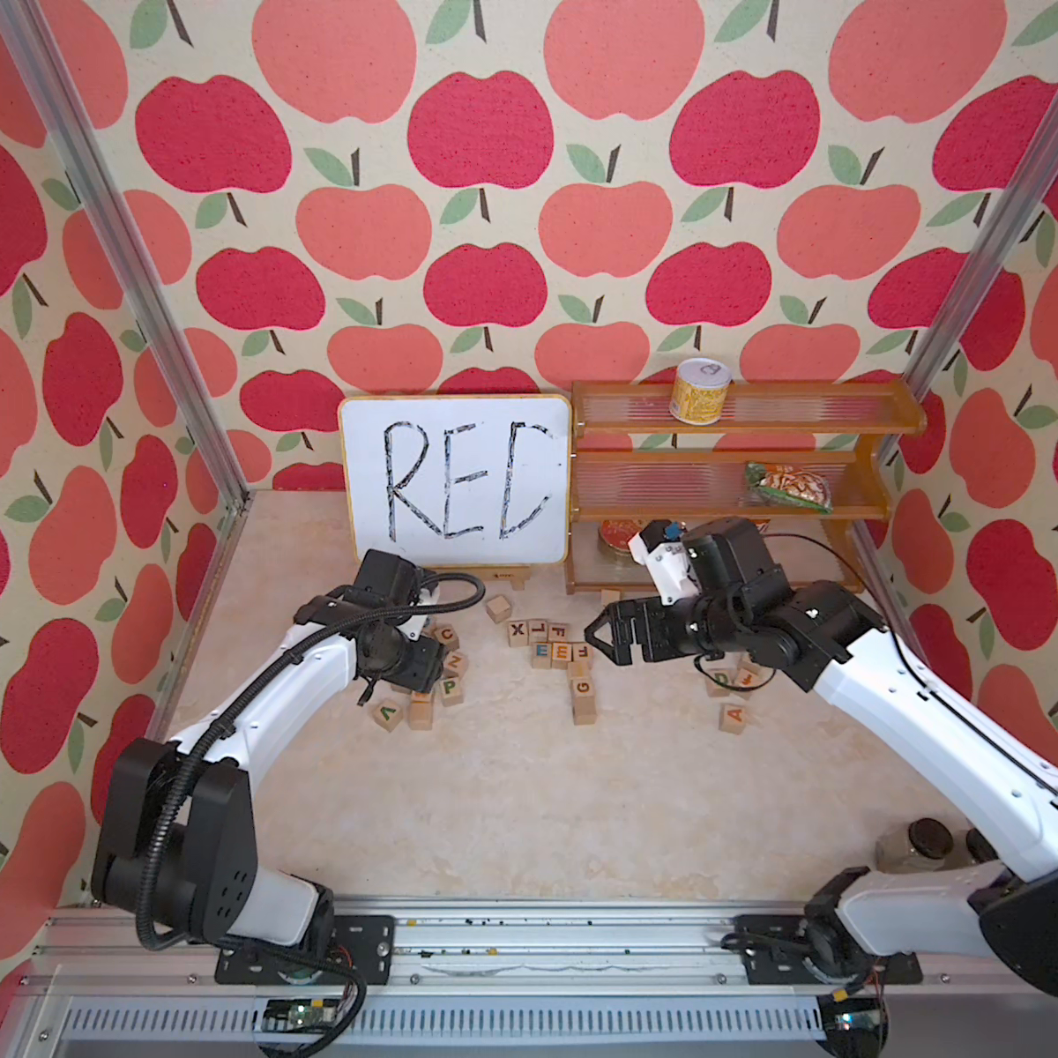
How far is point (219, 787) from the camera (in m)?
0.43
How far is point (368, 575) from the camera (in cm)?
70.2
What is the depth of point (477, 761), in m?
0.90
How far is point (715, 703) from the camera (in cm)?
94.9
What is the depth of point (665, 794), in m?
0.88
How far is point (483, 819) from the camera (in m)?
0.85
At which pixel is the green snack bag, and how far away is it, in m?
(793, 483), 0.955 m
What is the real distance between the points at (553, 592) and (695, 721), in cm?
30.3
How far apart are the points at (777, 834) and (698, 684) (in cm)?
22.6
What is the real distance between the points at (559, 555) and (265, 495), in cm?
58.7
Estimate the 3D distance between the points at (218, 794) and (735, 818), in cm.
67.7
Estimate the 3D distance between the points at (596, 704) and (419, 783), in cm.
27.7
